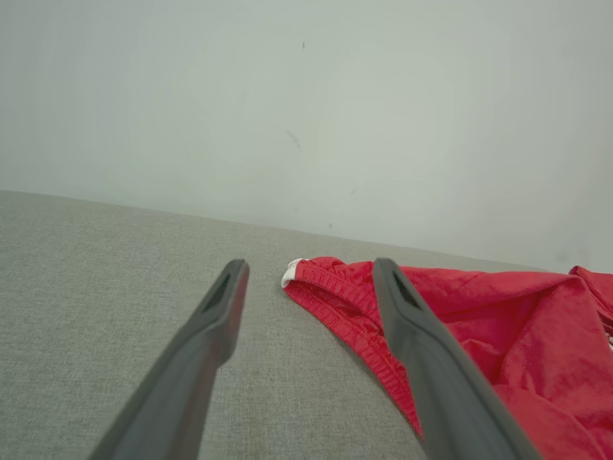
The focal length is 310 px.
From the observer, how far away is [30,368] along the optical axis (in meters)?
0.170

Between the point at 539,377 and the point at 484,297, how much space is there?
0.186 ft

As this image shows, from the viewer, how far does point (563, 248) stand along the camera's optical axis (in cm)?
91.1

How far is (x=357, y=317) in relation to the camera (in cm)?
26.3

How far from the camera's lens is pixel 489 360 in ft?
0.691

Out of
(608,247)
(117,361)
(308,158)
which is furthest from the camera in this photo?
(608,247)

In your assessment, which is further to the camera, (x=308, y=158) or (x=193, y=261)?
(x=308, y=158)

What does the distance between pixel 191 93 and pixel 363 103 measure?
0.324 m

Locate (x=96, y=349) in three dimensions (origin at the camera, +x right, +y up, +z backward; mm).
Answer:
(-134, -76, -191)

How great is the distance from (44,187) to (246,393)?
632mm

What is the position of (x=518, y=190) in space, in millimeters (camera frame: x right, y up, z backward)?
(534, 100, -786)

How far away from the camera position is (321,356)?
23.1 centimetres

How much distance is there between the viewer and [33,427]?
14.5cm

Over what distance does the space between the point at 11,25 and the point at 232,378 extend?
0.653 meters

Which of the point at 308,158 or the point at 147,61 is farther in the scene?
the point at 308,158

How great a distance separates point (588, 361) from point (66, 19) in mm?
753

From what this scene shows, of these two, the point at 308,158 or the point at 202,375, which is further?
the point at 308,158

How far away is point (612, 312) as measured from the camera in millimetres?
377

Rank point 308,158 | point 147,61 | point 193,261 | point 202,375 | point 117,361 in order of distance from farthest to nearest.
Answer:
1. point 308,158
2. point 147,61
3. point 193,261
4. point 117,361
5. point 202,375

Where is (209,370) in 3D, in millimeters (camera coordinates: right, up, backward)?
(-23, -33, -72)

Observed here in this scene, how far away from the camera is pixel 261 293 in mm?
279

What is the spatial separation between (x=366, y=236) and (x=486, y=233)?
13.49 inches

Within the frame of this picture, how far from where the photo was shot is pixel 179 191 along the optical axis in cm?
63.3
